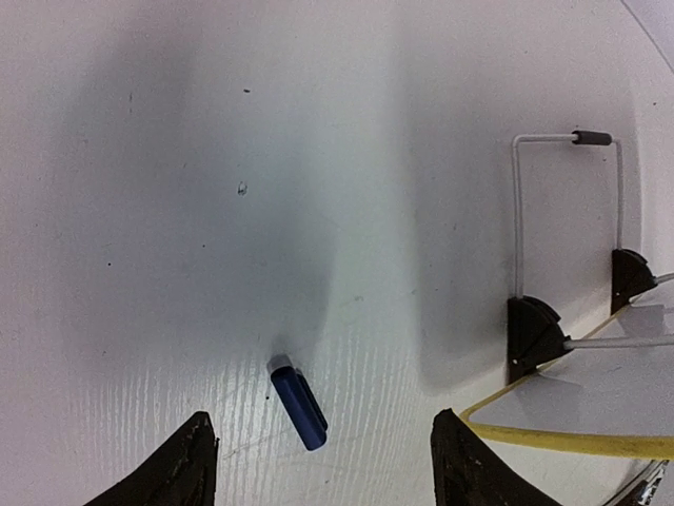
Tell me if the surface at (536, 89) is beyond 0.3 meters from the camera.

Nope.

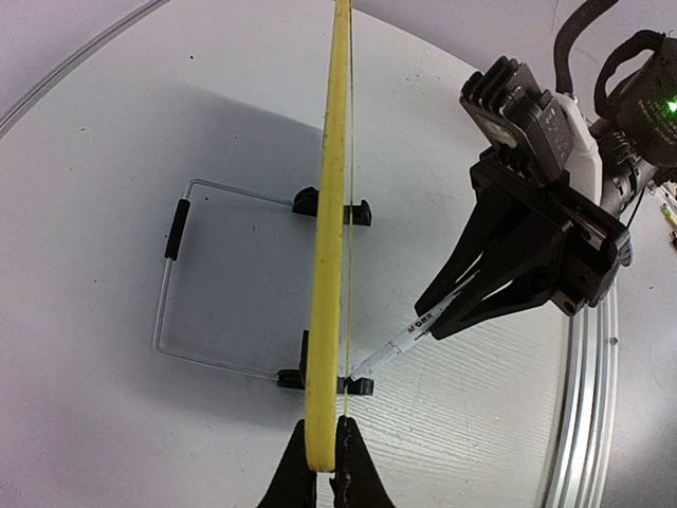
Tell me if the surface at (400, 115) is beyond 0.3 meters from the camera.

Yep.

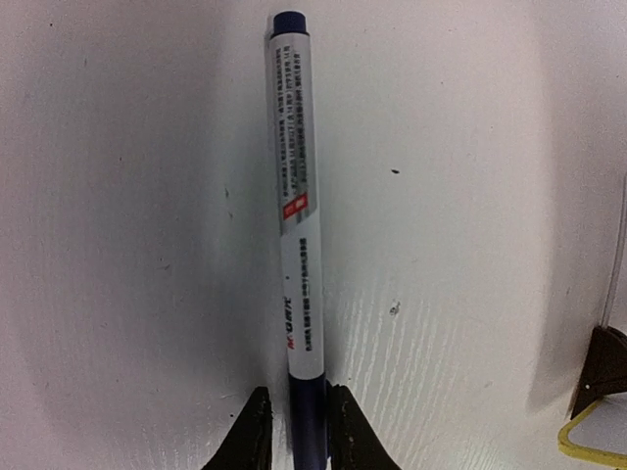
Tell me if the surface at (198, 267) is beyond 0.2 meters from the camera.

Nope.

